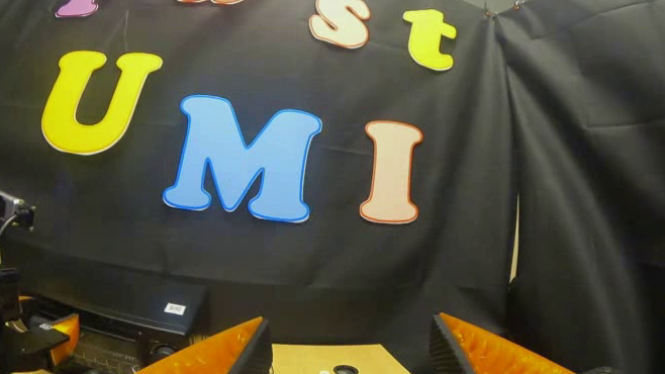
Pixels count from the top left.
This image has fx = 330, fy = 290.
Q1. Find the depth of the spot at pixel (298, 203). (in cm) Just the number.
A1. 77.0

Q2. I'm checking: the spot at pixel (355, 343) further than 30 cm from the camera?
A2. yes

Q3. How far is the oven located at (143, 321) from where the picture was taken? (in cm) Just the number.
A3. 34.6

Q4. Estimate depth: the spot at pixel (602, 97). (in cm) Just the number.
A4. 69.3

